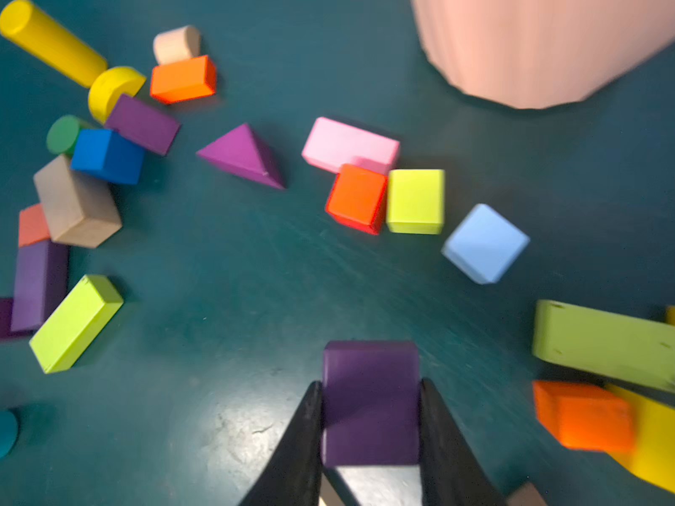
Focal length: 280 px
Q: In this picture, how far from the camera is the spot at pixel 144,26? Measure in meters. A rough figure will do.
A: 0.28 meters
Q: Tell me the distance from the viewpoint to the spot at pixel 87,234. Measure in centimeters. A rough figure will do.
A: 23 centimeters
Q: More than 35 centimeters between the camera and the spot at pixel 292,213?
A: No
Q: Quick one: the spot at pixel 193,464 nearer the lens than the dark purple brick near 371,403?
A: No
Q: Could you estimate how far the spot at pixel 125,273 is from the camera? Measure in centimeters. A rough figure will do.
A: 24 centimeters
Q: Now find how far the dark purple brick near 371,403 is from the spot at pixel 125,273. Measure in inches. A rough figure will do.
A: 9 inches
